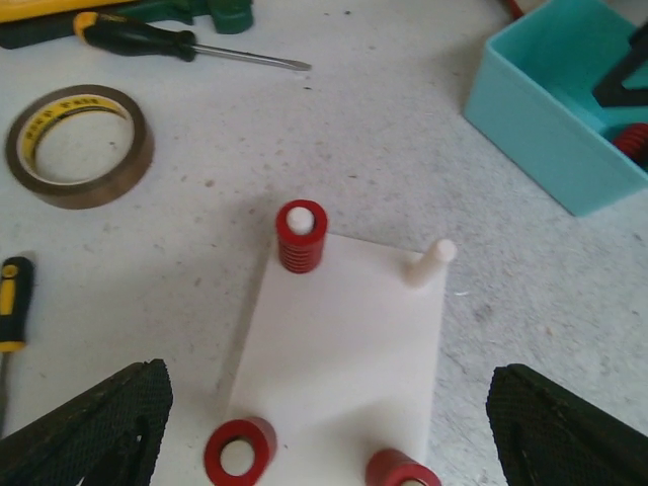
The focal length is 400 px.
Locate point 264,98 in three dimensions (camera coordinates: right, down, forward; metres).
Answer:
(-0.056, -0.127, 0.336)

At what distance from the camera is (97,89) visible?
1.001 ft

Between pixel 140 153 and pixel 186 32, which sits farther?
pixel 186 32

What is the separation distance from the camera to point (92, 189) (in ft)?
0.899

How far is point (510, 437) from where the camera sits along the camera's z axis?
3.33 inches

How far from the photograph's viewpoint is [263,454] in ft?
0.586

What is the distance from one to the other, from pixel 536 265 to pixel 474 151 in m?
0.105

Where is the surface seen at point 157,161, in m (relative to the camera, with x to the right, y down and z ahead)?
(-0.135, -0.068, 0.307)

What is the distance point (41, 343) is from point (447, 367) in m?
0.266

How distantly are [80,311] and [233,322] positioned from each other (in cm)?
10.3

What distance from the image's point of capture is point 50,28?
1.096 ft

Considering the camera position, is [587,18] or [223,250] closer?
[223,250]

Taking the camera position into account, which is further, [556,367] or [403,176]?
[403,176]

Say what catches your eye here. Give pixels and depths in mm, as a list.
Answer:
- red spring (302,236): 217 mm
- screwdriver (187,46): 331 mm
- tape roll (80,145): 308 mm
- white peg plate (339,349): 254 mm

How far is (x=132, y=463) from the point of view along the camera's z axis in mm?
80

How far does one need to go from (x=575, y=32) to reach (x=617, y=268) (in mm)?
197

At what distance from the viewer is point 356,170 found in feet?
1.030

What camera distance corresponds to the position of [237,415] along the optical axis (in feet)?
0.781
